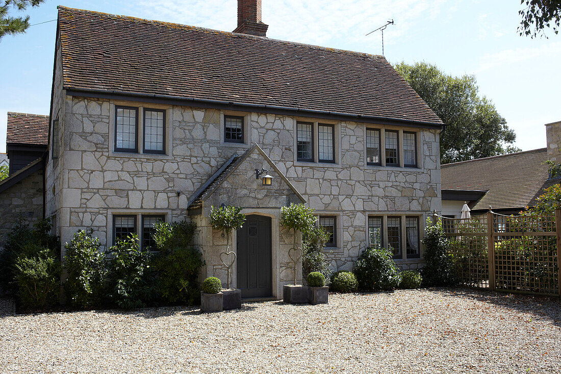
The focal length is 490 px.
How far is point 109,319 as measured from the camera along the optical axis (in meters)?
9.71

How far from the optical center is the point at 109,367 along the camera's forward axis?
6438mm

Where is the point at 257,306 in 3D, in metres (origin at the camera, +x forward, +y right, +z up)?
(11.25, -0.53, -2.72)

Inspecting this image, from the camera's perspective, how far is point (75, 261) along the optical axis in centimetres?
1080

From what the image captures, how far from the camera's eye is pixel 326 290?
11680mm

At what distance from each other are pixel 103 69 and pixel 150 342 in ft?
25.6

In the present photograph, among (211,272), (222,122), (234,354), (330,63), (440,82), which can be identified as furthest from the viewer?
(440,82)

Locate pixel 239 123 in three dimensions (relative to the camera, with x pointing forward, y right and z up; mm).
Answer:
(13875, -1141, 1779)

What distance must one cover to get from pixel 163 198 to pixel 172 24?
6488mm

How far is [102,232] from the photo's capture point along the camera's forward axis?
11836 mm

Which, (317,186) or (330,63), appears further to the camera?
(330,63)

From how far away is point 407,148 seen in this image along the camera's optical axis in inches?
631

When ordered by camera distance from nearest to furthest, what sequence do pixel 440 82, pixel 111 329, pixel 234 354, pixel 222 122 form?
pixel 234 354, pixel 111 329, pixel 222 122, pixel 440 82

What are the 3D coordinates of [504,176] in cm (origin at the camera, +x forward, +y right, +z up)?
(2336, 1059, 48)

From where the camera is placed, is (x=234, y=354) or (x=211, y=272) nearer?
(x=234, y=354)

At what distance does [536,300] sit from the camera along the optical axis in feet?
38.6

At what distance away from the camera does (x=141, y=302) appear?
10.9 m

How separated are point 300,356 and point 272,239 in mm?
5557

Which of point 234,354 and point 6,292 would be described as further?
point 6,292

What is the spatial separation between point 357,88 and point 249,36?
4099 millimetres

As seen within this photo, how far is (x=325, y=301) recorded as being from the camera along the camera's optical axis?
1167 centimetres

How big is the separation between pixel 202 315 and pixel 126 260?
2.35m

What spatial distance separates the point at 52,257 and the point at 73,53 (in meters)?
5.45
